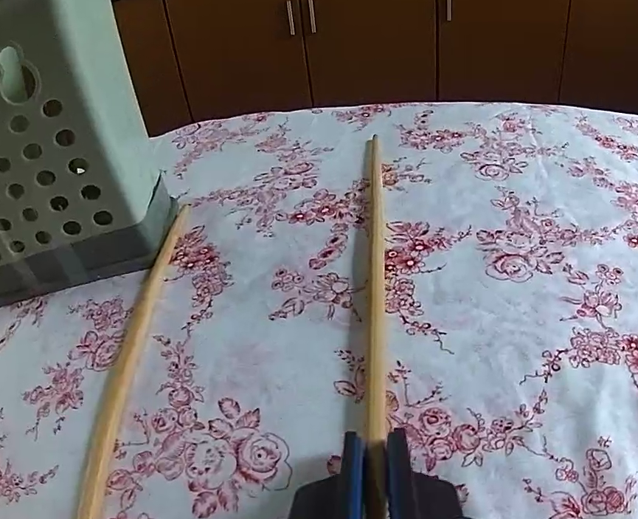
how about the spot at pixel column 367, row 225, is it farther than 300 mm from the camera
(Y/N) N.
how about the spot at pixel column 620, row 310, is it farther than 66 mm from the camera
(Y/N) Y.
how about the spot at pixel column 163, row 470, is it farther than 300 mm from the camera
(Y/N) N.
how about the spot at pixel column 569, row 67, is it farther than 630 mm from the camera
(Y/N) Y.
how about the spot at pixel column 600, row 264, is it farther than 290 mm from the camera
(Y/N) N.
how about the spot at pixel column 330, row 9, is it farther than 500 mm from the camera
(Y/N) Y.
